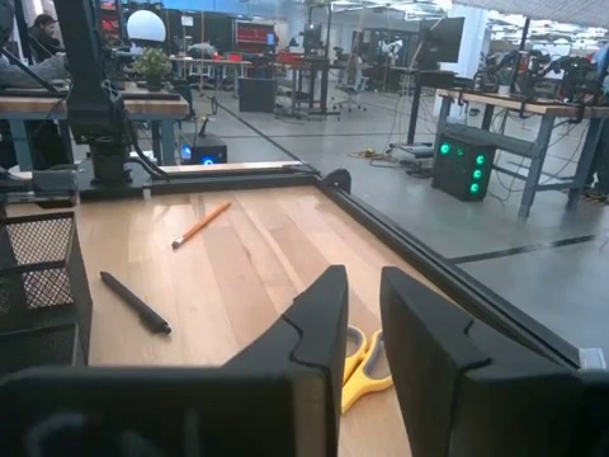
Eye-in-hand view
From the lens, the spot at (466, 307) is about 44 centimeters away.
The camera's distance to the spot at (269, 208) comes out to 71 centimeters.
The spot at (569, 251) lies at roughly 260 centimeters from the camera.
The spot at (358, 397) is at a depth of 32 centimeters.
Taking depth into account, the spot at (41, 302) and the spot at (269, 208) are 42 centimeters apart.
